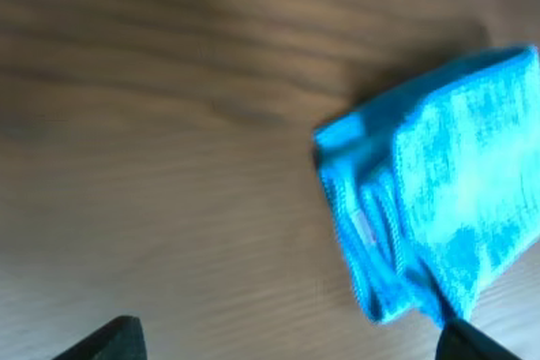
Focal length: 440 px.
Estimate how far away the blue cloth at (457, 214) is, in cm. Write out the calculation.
Physical span ≈ 12.2 cm
Endpoints: (417, 78), (480, 291)
Span in pixels = √((480 - 417)² + (291 - 78)²) = 222 px
Distance from the camera = focal length · physical span / span in pixels = 440 · 12.2 / 222 = 24.2 cm
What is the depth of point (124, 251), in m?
0.173
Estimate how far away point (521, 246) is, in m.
0.271
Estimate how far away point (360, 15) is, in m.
0.239
